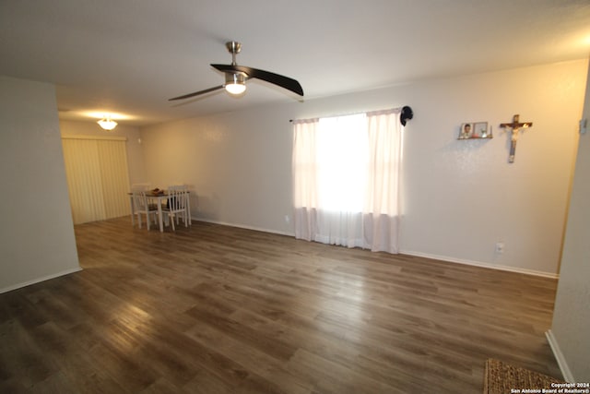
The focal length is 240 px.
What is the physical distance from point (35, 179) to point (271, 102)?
3.55 meters

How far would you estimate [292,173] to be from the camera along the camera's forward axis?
180 inches

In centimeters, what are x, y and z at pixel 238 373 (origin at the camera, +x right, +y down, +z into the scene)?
(-39, 122, 167)

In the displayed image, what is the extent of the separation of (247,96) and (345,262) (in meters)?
3.08

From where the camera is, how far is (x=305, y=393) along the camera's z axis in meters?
1.51

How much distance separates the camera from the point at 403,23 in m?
1.89

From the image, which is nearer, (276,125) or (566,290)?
(566,290)

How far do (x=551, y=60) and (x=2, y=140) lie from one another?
6232mm

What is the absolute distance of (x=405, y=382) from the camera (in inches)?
61.9

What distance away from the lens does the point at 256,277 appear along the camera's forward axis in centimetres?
308

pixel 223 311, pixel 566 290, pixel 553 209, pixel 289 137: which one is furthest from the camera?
pixel 289 137

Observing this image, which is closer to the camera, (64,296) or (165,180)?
(64,296)

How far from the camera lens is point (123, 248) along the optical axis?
4.19 m

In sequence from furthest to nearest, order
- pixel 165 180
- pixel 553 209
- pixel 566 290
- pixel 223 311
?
pixel 165 180
pixel 553 209
pixel 223 311
pixel 566 290

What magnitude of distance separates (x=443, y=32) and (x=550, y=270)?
3058 millimetres

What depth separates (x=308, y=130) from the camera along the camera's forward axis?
14.0 ft

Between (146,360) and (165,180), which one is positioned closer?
(146,360)

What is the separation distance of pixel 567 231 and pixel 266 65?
120 inches

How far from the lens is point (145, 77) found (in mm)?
3014

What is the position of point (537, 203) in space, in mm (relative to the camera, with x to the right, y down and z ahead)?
(2923, 78, 2891)

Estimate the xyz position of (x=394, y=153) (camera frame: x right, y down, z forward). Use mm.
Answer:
(1483, -648, 3596)

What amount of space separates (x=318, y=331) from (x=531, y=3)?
9.46 feet

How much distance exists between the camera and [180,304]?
251 cm
